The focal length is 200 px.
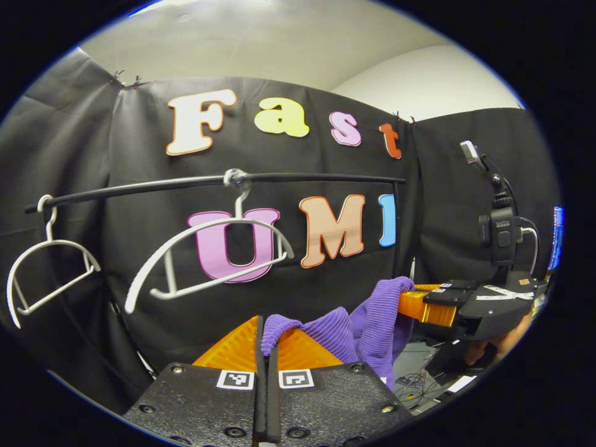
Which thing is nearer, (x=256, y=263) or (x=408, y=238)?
(x=256, y=263)

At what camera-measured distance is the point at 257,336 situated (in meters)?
0.100

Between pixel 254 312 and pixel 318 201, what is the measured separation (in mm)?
528

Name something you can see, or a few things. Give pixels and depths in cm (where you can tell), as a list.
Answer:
- bare white hanger (208,257)
- purple ribbed garment (361,326)
- black rail (217,182): 27.9 cm

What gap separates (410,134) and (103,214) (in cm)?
165.4

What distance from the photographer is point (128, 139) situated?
452 millimetres

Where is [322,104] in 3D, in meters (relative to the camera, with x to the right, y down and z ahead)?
(0.142, -0.635, 0.782)

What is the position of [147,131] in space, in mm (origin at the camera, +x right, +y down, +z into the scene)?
(-524, -392, 489)

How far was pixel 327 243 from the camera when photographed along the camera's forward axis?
2.466 ft

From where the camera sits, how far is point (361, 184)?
0.823 m

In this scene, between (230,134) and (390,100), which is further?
(390,100)

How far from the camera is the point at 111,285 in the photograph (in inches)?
16.46

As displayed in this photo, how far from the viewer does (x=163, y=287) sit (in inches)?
20.46

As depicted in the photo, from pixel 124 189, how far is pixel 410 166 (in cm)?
128.2

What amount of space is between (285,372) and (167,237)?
2.069 feet

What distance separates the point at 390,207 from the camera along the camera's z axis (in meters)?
0.887

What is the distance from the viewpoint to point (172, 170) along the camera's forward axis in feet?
1.785

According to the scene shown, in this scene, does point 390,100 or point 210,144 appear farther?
point 390,100
